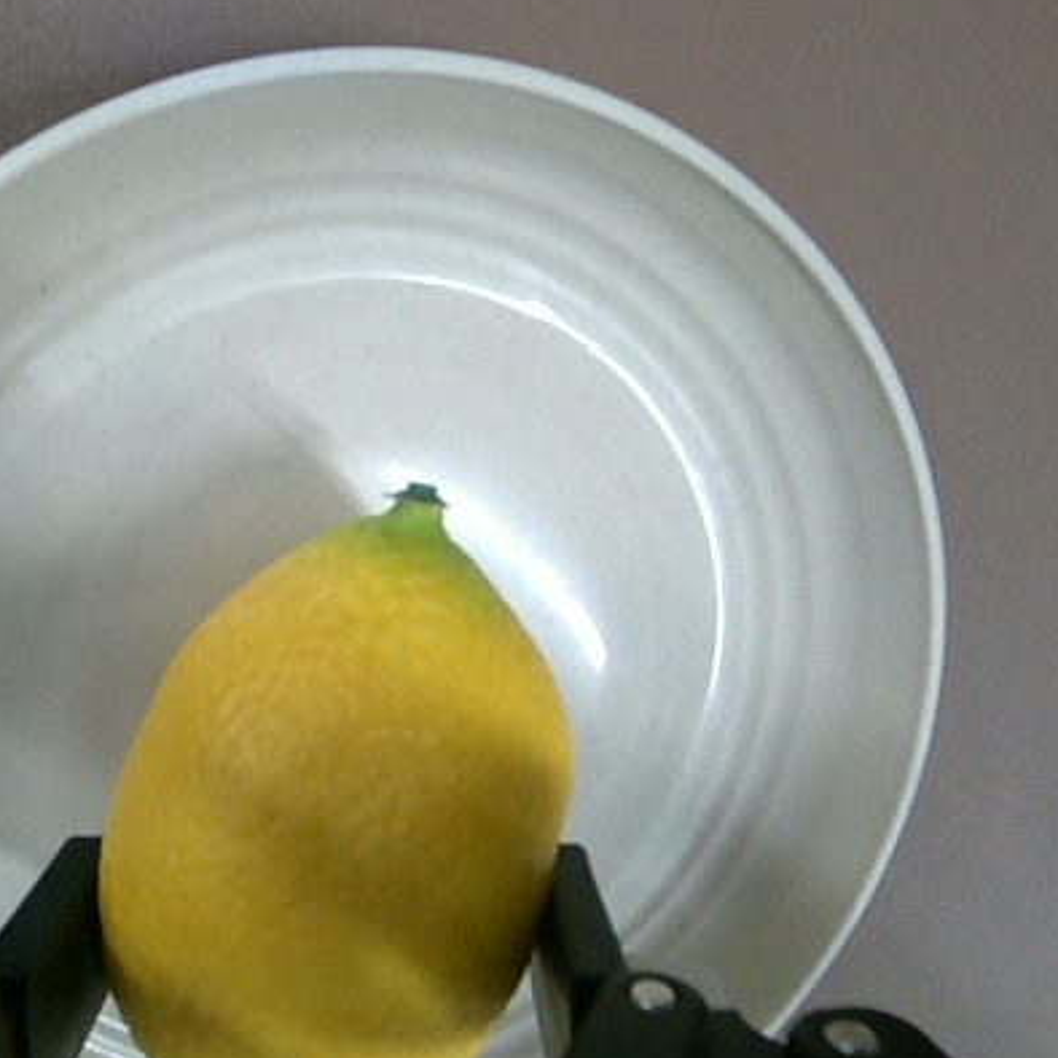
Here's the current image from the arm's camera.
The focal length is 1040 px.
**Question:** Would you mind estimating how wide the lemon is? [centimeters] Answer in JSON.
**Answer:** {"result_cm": 6.8}

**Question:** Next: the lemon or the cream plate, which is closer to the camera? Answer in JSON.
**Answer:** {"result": "lemon"}

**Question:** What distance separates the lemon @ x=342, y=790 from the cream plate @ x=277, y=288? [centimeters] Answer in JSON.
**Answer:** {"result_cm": 7.9}

